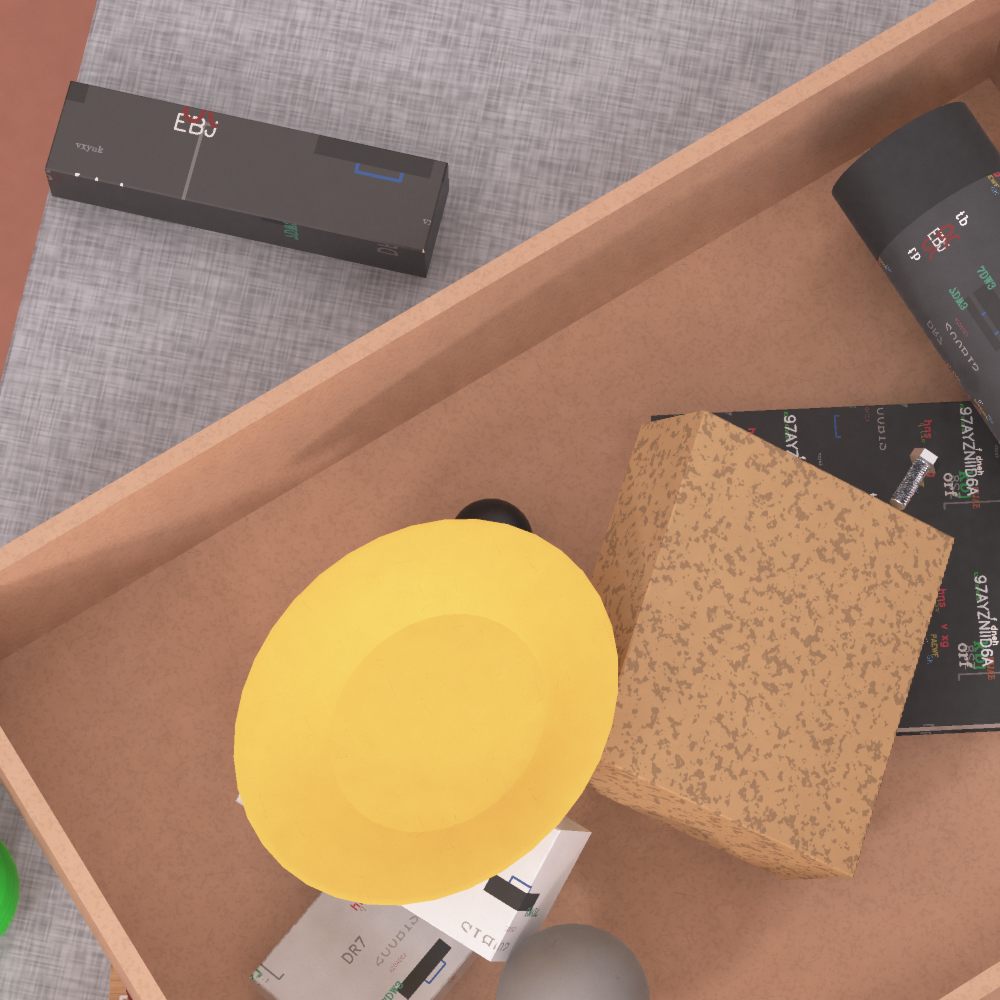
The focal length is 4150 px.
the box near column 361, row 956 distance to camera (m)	1.88
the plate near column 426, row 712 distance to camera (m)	1.84
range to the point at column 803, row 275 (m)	2.01
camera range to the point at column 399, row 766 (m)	1.83
